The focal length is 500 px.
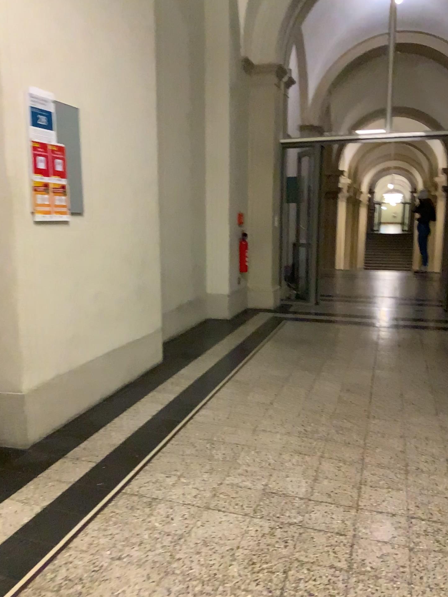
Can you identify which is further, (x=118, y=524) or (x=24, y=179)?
(x=24, y=179)

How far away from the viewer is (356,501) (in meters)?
2.14

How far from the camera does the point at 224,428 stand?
2.88 m

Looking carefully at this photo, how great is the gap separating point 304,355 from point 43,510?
272 cm

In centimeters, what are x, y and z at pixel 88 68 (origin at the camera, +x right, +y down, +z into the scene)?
(-81, -138, 295)

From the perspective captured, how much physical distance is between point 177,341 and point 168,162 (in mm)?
1680

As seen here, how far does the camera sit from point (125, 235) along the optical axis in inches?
138

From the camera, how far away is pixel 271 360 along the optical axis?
13.8 feet

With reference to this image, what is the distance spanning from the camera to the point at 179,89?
491 cm

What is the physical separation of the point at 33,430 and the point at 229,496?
1181mm

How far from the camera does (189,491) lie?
221 cm

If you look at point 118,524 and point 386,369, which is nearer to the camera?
point 118,524

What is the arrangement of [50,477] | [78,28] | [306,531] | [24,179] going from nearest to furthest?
[306,531]
[50,477]
[24,179]
[78,28]

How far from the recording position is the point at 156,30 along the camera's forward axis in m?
3.84

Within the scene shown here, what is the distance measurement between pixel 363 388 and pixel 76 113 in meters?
2.60

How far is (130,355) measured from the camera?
3.67 m

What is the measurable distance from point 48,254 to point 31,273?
0.15 meters

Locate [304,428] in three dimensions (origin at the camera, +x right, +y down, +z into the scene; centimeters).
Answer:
(47, 75, 288)

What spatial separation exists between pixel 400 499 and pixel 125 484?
1216mm

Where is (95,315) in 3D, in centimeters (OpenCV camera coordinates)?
(-83, 11, 319)

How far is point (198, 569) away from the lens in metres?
1.73

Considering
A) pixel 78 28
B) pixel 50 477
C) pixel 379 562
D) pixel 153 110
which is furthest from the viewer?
pixel 153 110

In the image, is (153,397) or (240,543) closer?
(240,543)
